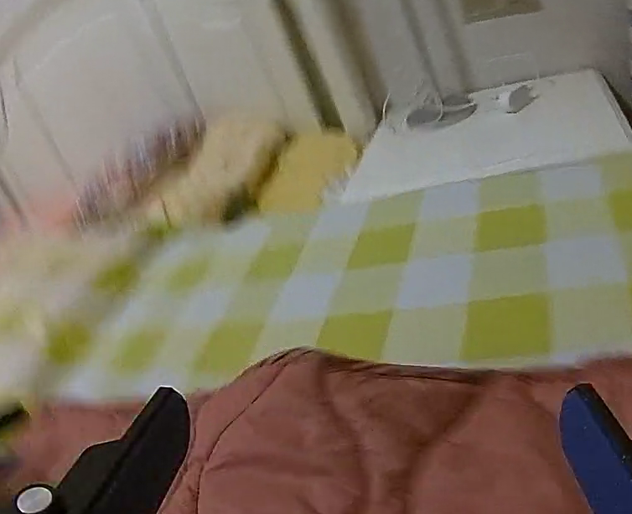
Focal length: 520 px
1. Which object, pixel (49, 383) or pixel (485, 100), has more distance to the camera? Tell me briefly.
Measured from the camera, the farther of pixel (49, 383) and pixel (485, 100) is pixel (485, 100).
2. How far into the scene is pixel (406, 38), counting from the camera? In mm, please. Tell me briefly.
Pixel (406, 38) sits 1091 millimetres from the camera.
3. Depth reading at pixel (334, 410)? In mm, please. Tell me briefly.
From where the picture was taken, pixel (334, 410) is about 317 millimetres away.
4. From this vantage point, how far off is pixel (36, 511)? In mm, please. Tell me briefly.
Along the camera's viewing axis, pixel (36, 511) is 69 millimetres out.
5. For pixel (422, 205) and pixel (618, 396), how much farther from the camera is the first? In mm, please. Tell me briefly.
Compared with pixel (618, 396), pixel (422, 205) is farther from the lens by 274 millimetres.
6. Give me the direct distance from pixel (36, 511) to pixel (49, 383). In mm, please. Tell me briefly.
From pixel (36, 511) to pixel (49, 383) it is 506 millimetres.
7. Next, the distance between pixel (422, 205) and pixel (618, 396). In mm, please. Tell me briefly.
The actual distance between pixel (422, 205) and pixel (618, 396) is close to 305 millimetres.
